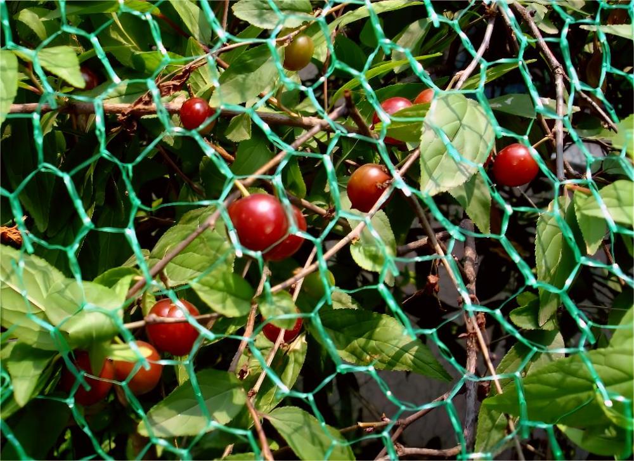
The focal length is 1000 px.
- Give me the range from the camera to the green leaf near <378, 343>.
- Around 26.1 centimeters.
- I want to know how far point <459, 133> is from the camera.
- Around 24.5 centimeters.
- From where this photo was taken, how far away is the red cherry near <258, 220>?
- Around 22.4 centimeters.
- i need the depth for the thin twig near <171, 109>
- Around 27.1 centimeters.
